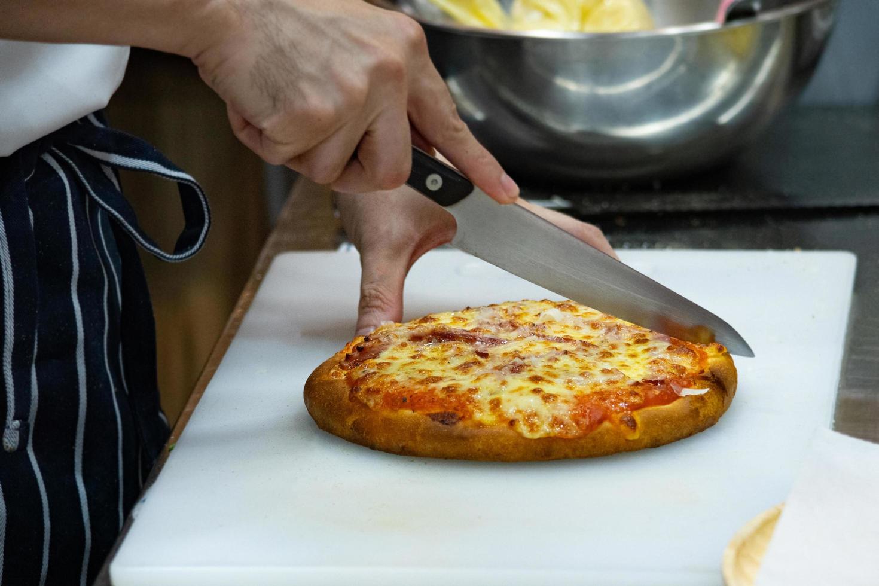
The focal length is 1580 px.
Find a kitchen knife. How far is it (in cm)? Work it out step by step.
Pixel: (562, 261)
Opposite edges: (409, 179), (749, 356)
Size in the image = √((749 - 409)² + (356 - 179)²) = 383 px
Real size ≈ 20.7 cm
Distance = focal length × real size / size in the image = 1580 × 20.7 / 383 = 85.4 cm
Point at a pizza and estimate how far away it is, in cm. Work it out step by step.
Pixel: (519, 384)
Opposite edges: (308, 387), (733, 380)
Size in the image = √((733 - 308)² + (387 - 380)²) = 425 px
Real size ≈ 21.7 cm
Distance = focal length × real size / size in the image = 1580 × 21.7 / 425 = 80.7 cm
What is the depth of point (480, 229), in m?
0.846
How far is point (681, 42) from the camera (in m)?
1.078
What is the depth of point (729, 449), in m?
0.789
